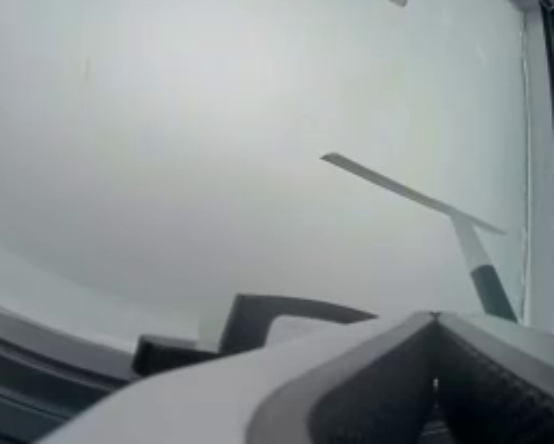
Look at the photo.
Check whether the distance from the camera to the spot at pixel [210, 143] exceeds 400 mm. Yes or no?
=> No.
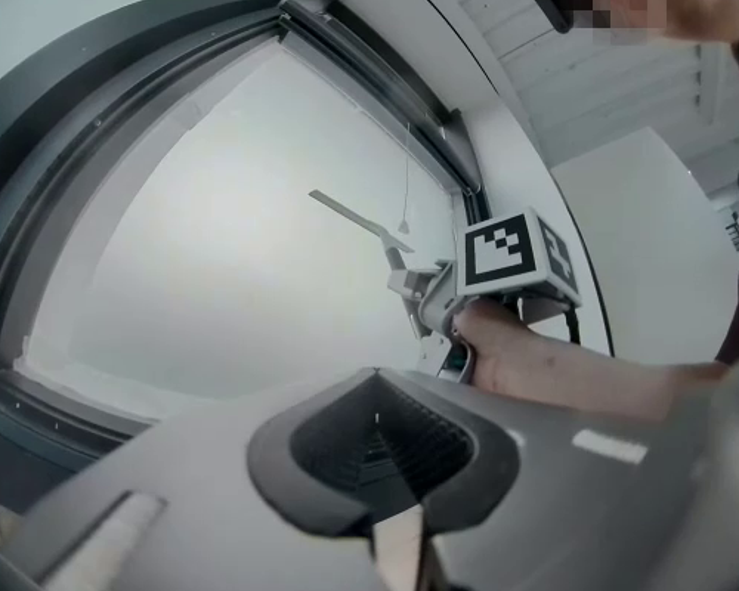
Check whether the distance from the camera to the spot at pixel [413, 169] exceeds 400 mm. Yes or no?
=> Yes.
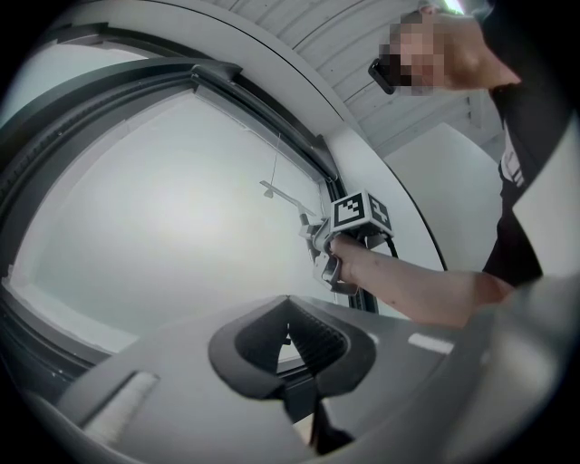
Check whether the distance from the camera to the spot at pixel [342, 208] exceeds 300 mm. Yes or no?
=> No.
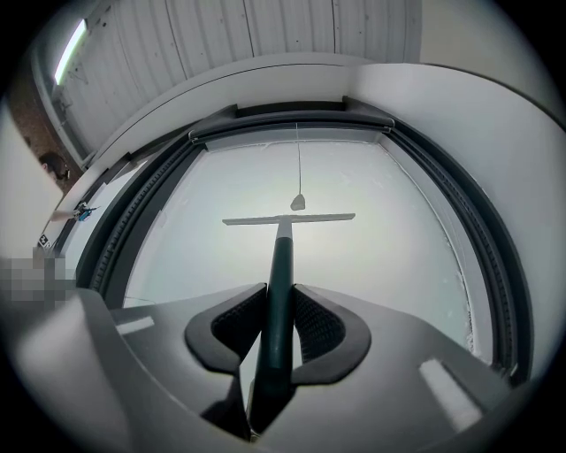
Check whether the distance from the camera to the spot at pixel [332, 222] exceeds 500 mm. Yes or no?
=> No.
